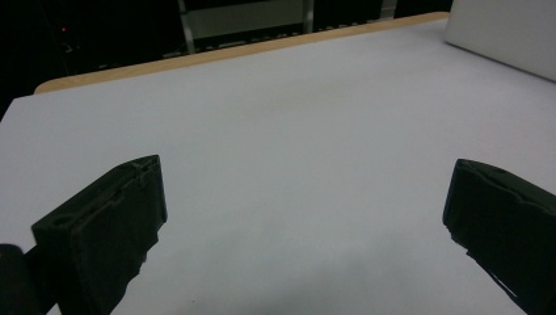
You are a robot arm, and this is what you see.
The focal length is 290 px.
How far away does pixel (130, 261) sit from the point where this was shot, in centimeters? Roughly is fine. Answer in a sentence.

From the lens, pixel (130, 261) is about 7 cm away.

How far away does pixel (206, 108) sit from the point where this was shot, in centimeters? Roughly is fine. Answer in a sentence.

From the lens, pixel (206, 108) is about 30 cm away.

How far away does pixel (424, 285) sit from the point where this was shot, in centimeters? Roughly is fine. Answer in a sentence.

From the lens, pixel (424, 285) is about 15 cm away.

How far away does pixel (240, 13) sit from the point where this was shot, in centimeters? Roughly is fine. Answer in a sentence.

From the lens, pixel (240, 13) is about 163 cm away.

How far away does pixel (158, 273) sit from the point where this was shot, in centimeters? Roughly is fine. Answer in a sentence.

From the lens, pixel (158, 273) is about 16 cm away.

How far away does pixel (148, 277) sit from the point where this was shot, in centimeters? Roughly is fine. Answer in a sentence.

From the lens, pixel (148, 277) is about 16 cm away.

